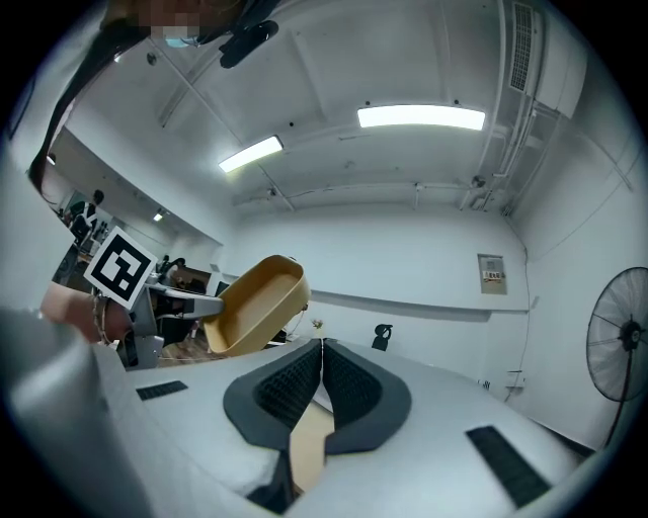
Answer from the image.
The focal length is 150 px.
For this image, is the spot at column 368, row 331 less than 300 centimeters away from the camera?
yes

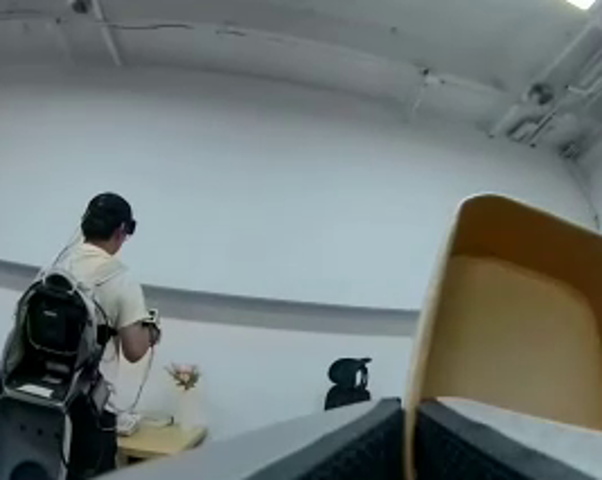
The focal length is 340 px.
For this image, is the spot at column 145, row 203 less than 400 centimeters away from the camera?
yes

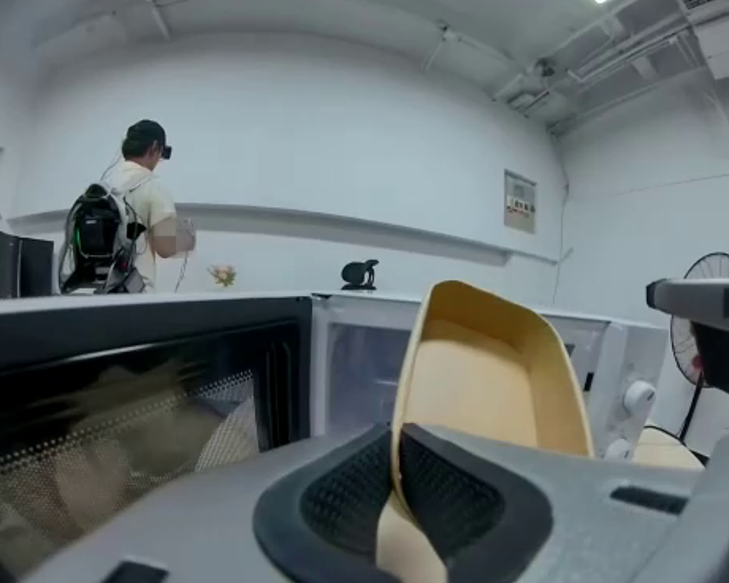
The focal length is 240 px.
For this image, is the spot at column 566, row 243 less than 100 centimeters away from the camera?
no

